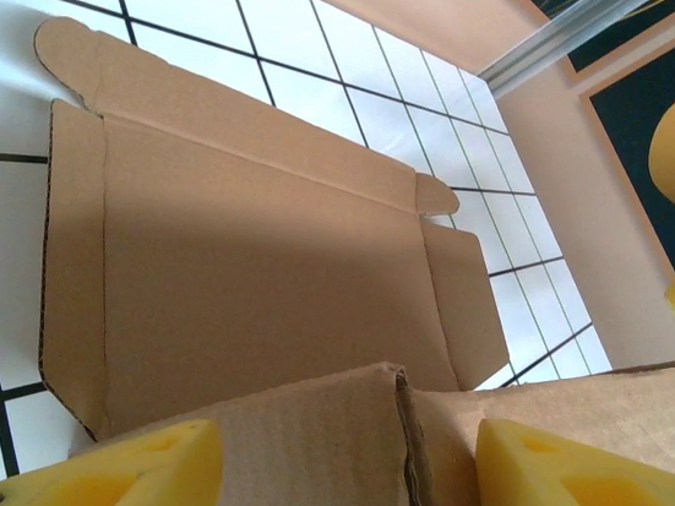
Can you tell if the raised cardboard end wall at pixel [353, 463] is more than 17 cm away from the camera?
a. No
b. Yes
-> a. No
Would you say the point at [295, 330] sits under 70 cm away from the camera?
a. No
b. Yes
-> b. Yes
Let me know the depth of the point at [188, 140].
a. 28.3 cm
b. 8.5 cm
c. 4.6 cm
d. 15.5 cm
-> a. 28.3 cm
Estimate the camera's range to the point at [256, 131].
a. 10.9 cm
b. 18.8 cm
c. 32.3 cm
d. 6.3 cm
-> c. 32.3 cm
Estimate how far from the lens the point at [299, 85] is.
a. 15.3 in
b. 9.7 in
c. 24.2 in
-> a. 15.3 in
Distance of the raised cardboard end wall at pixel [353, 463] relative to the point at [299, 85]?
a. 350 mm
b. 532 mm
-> a. 350 mm
